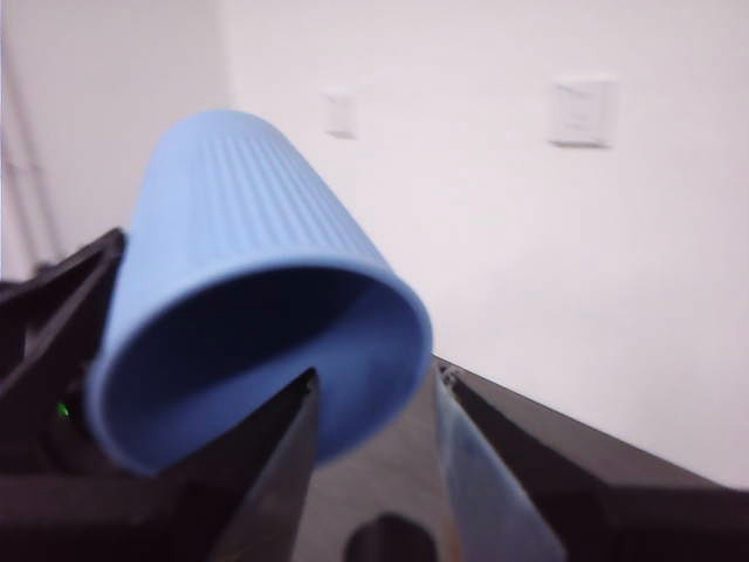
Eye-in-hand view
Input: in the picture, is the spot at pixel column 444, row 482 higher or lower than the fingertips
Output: Lower.
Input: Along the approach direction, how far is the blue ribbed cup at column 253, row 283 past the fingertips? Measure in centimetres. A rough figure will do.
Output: About 6 cm.
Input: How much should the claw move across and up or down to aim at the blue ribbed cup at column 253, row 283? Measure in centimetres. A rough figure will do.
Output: Left by 5 cm; up by 0 cm.
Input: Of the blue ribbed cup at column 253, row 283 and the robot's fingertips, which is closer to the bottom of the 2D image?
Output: The robot's fingertips.
